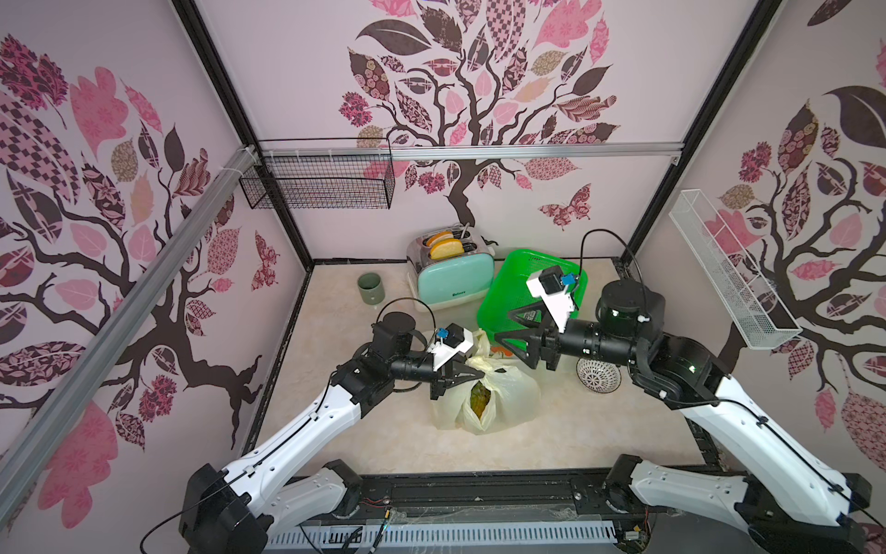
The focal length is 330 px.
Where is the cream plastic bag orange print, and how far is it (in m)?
(514, 394), 0.655 m
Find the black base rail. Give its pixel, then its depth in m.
(446, 499), 0.763 m
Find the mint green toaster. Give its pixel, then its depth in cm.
(435, 284), 97.7 cm
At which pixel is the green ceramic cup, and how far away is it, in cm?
(370, 286), 106.3 cm
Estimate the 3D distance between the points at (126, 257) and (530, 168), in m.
0.961
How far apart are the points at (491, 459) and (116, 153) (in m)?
0.945
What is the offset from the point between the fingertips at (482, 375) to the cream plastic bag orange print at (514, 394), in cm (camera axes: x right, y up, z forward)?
6.2, -3.7, 0.0
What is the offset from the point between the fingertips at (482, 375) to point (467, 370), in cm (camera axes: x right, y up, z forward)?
-3.2, 1.7, -2.8
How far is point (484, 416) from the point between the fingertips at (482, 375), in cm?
9.4
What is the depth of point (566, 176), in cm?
102.2
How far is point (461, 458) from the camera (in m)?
0.811
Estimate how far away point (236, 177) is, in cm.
82.3
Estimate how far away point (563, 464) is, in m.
0.805
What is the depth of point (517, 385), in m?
0.653
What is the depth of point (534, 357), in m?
0.498
